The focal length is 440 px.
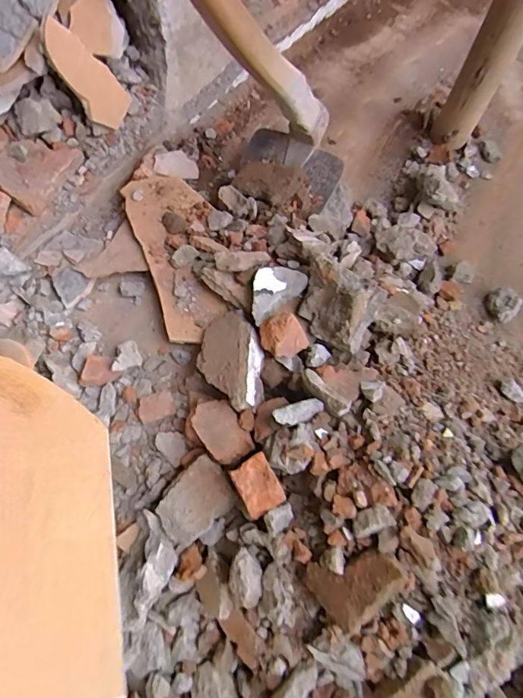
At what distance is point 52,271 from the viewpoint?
0.70m

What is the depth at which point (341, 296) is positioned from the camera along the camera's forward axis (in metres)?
0.56

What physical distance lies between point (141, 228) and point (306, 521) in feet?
1.62

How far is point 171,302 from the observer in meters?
0.65

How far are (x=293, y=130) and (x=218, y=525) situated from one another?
1.922 ft

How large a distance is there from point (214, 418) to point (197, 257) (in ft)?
0.82

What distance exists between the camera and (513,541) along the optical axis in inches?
17.34

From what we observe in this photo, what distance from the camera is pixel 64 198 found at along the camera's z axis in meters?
0.70

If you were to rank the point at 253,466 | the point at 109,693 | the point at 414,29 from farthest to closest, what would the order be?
the point at 414,29, the point at 253,466, the point at 109,693

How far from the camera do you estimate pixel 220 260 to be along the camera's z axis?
0.60m

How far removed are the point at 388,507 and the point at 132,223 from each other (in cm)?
55.0

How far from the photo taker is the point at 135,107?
2.375ft

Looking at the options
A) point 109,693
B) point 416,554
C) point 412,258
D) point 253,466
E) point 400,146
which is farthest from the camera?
point 400,146

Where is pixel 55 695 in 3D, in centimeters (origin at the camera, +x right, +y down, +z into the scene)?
(-15.3, 25.8, 32.6)

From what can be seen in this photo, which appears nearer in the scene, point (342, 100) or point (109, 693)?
point (109, 693)

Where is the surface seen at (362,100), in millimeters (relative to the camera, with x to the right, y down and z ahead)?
(191, -472, 831)

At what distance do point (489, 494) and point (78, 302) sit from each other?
608mm

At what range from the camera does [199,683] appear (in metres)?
0.49

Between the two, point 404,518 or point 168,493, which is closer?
point 404,518

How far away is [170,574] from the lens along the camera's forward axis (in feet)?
1.64

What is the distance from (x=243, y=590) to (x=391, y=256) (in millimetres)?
492

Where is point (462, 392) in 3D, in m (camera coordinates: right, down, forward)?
(0.250, 0.054, 0.543)
